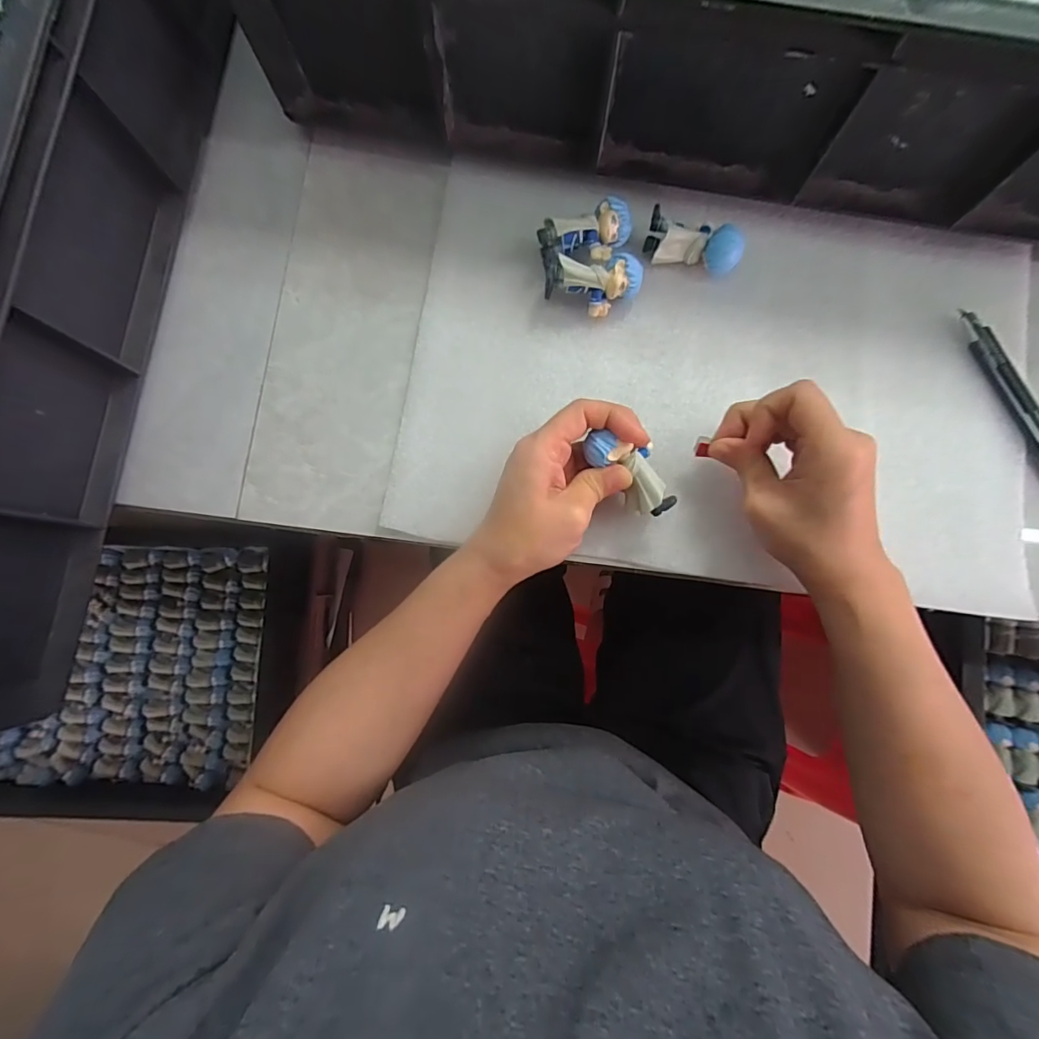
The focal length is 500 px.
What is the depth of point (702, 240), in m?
0.323
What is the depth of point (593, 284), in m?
0.313
